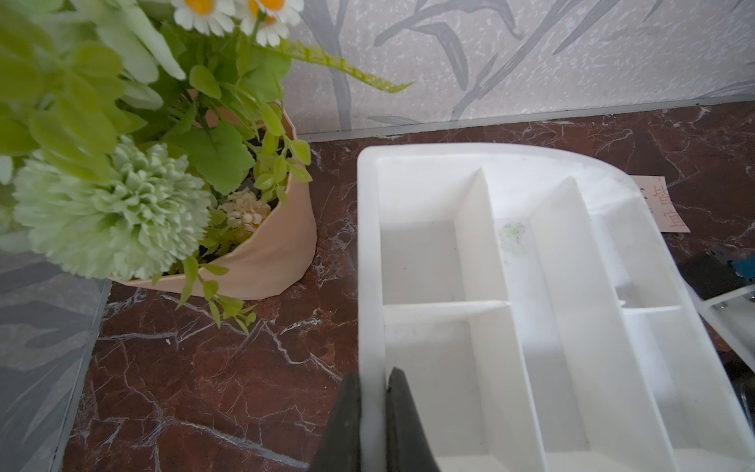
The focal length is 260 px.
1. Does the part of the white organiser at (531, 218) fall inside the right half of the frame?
Yes.
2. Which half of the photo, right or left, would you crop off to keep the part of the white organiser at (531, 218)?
Left.
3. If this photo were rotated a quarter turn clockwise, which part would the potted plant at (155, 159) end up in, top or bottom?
Top.
